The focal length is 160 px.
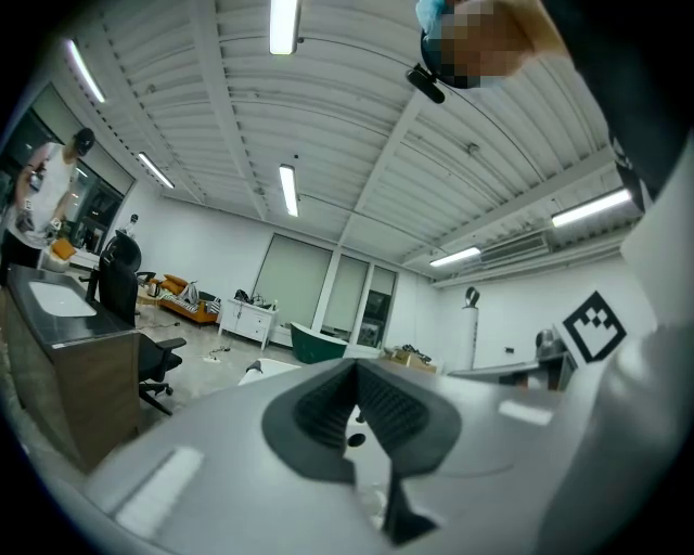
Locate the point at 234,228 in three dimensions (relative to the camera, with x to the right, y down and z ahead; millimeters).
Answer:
(-2773, -1168, 3356)

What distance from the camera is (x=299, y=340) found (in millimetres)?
2755

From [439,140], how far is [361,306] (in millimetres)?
3397

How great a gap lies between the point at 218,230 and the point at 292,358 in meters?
3.419

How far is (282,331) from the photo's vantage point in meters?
3.241

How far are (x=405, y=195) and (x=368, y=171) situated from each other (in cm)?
61.0

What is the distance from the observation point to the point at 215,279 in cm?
308.5

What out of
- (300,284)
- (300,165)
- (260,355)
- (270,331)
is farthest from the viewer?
(300,284)

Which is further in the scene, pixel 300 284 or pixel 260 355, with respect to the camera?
pixel 300 284

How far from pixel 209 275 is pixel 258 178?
2.476 metres

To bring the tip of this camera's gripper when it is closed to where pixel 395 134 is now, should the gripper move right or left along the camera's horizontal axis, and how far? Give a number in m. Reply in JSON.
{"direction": "right", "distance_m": 0.390}

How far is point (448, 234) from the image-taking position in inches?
99.91

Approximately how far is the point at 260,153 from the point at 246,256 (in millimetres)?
2339

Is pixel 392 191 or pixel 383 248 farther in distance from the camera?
pixel 383 248

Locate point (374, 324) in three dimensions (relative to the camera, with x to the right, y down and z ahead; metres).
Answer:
(0.615, 1.208, 3.959)

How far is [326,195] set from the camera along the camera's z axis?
8.043 ft

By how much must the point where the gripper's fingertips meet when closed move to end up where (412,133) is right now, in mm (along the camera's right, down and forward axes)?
(586, -1416, 1088)

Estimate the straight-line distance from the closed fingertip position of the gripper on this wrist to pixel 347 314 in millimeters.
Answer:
3788

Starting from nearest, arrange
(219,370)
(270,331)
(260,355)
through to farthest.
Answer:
(219,370) → (260,355) → (270,331)

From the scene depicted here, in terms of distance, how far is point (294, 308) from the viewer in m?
3.537

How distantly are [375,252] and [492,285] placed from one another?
2.781 metres

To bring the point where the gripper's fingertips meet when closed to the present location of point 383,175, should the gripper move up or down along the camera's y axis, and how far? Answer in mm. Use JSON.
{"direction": "up", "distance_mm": 1312}

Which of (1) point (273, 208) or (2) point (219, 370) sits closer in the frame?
(2) point (219, 370)

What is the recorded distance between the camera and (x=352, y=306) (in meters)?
3.864

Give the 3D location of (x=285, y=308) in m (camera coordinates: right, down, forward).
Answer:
(-1.448, 0.717, 3.484)

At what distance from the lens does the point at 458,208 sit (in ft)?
6.389

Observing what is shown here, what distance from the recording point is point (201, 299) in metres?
2.652
